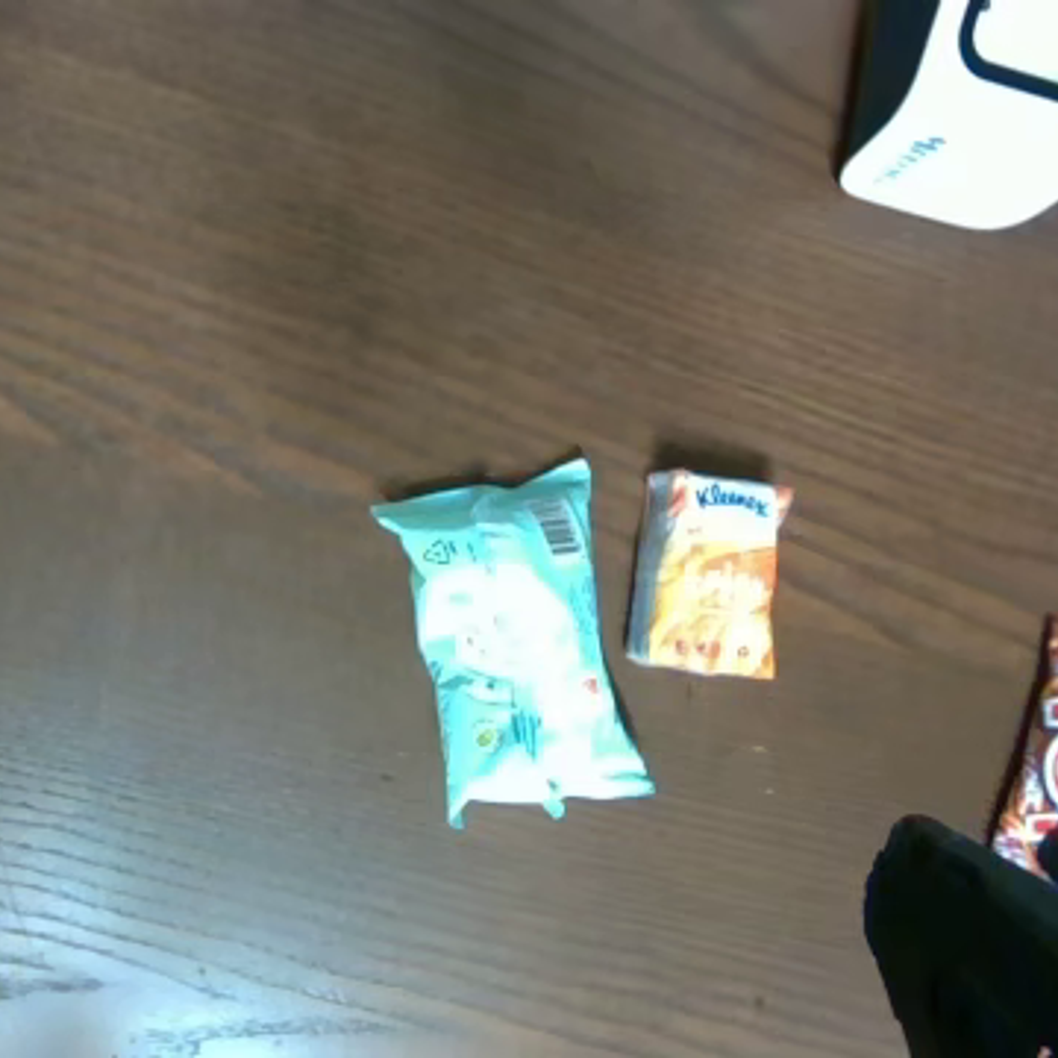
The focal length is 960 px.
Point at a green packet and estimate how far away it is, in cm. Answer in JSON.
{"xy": [498, 542], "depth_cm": 33.5}
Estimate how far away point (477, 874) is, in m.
0.362
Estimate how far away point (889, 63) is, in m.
0.373
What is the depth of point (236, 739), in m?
0.349
